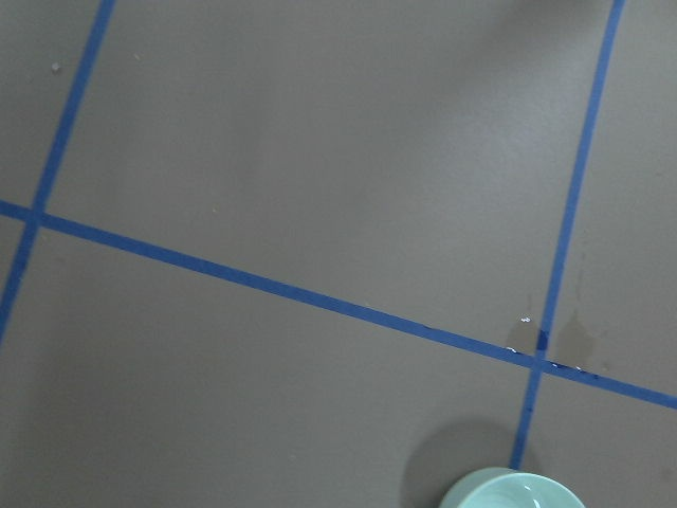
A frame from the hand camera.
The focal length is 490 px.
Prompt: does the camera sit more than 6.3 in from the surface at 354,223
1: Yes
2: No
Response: 1: Yes

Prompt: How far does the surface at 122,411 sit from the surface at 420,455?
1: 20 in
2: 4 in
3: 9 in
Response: 3: 9 in

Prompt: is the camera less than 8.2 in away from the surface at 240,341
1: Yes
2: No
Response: 2: No

